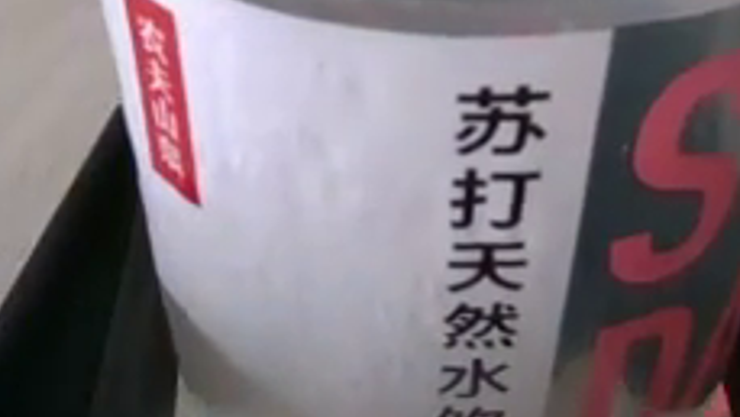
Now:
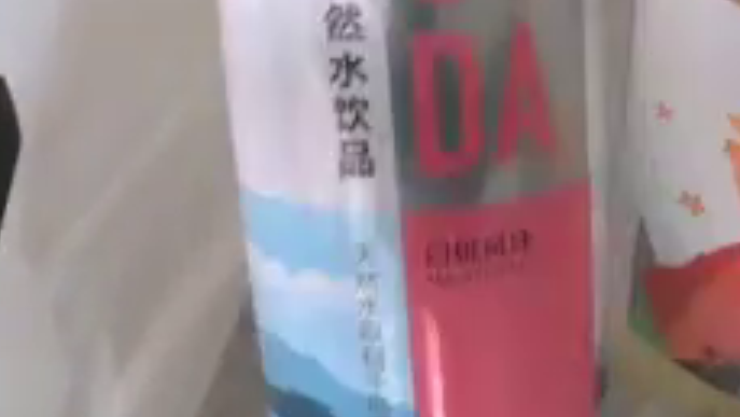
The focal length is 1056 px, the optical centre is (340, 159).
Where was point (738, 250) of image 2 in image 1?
moved
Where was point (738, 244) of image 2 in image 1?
moved
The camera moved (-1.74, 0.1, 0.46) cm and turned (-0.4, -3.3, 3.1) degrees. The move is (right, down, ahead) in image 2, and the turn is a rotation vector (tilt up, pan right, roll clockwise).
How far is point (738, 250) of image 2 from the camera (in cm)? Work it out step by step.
Match in image 1: it moved, so can't triangulate
Estimated depth: about 15.8 cm
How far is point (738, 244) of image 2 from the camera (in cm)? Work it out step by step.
Match in image 1: it moved, so can't triangulate
Estimated depth: about 15.6 cm
